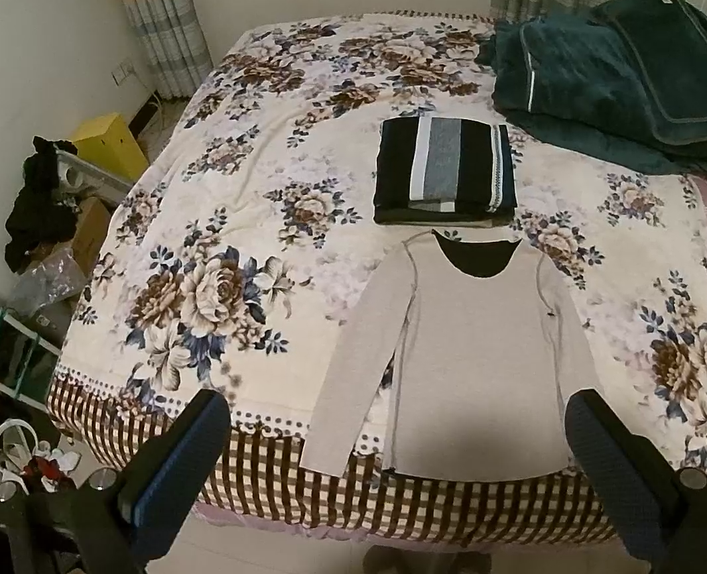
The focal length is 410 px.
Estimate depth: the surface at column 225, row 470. ~62.1 centimeters
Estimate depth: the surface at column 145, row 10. ~143.1 centimeters
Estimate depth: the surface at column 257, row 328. ~73.7 centimeters
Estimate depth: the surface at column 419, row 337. ~70.3 centimeters
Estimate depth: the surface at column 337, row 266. ~79.4 centimeters
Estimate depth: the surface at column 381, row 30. ~120.0 centimeters
